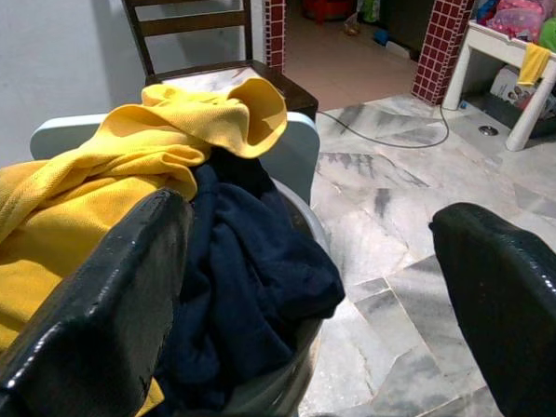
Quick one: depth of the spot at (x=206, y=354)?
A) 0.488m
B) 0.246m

B

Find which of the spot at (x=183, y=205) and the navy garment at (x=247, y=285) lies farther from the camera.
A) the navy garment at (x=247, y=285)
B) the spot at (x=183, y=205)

A

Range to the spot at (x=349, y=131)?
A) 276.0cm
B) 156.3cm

B

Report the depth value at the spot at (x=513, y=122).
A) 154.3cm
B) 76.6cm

A

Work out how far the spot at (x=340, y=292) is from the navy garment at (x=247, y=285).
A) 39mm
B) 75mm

B

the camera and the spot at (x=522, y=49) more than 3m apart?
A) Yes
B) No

B

